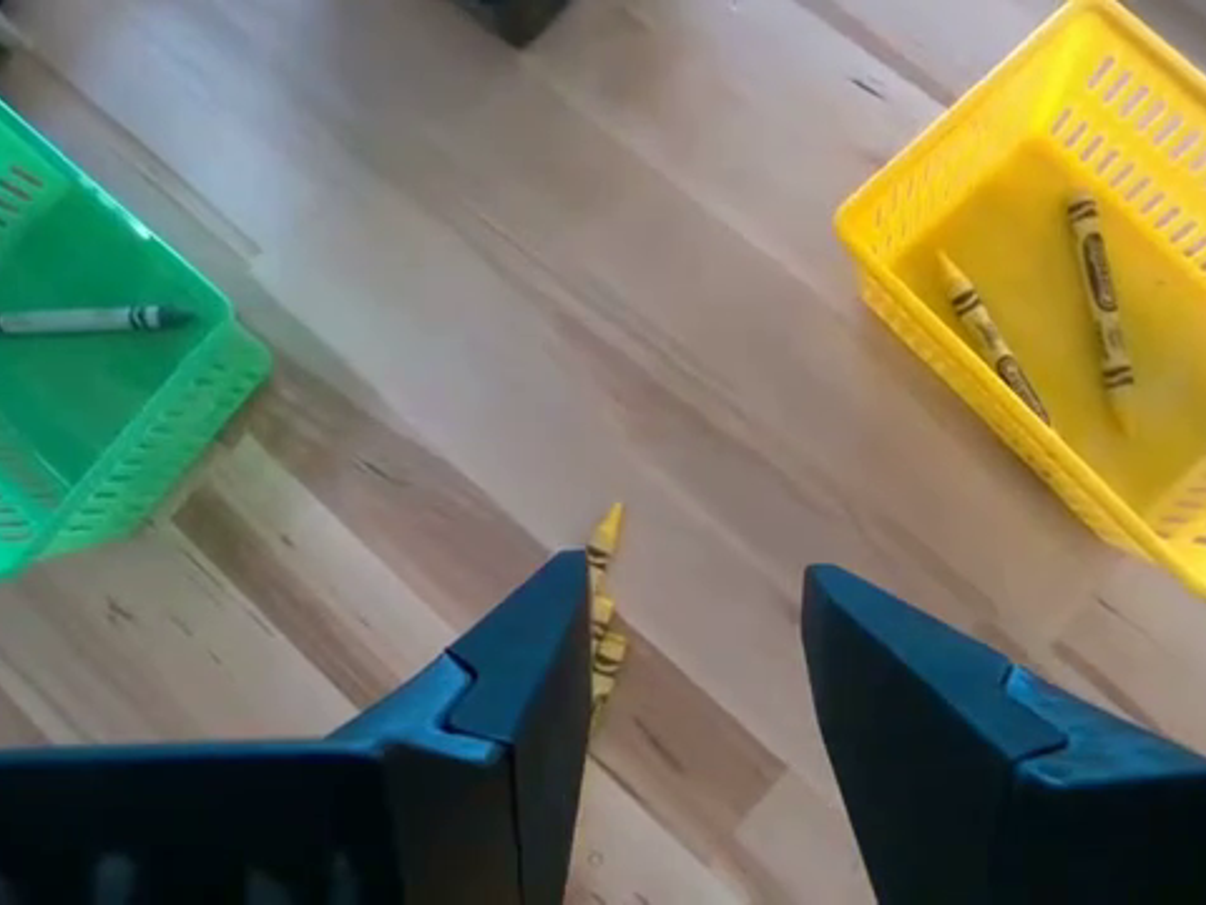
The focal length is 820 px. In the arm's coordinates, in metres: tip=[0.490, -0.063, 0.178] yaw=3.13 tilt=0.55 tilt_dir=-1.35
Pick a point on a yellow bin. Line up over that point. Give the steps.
Yellow bin: at (1154, 302)
Spot straight below the gripper: (740, 596)
Gap right in the image ≈ 0.147 m
Gap up in the image ≈ 0.103 m
Image right, in the arm's axes = (cos(yaw), sin(yaw)) = (cos(3.13), sin(3.13)) = (-1.000, 0.012)
Image up, in the arm's axes = (-sin(yaw), cos(yaw)) = (-0.012, -1.000)
Move = gap right × image right + gap up × image up = 0.147 × (-1.000, 0.012) + 0.103 × (-0.012, -1.000) = (-0.148, -0.101) m
Goal = tip + move = (0.490, -0.063) + (-0.148, -0.101) = (0.342, -0.164) m
Length of the move = √((-0.148)² + (-0.101)²) = 0.179 m
Lined up to begin with (within 0.02 m)? 0.179 ≥ 0.02, so no
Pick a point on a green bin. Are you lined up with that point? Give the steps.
Green bin: at (23, 328)
Spot straight below the gripper: (740, 596)
Gap right in the image ≈ -0.277 m
Gap up in the image ≈ 0.102 m
Image right, in the arm's axes = (cos(yaw), sin(yaw)) = (cos(3.13), sin(3.13)) = (-1.000, 0.012)
Image up, in the arm's axes = (-sin(yaw), cos(yaw)) = (-0.012, -1.000)
Move = gap right × image right + gap up × image up = -0.277 × (-1.000, 0.012) + 0.102 × (-0.012, -1.000) = (0.276, -0.105) m
Goal = tip + move = (0.490, -0.063) + (0.276, -0.105) = (0.766, -0.168) m
Length of the move = √(0.276² + (-0.105)²) = 0.295 m
Lined up (within 0.02 m)? 0.295 ≥ 0.02, so no
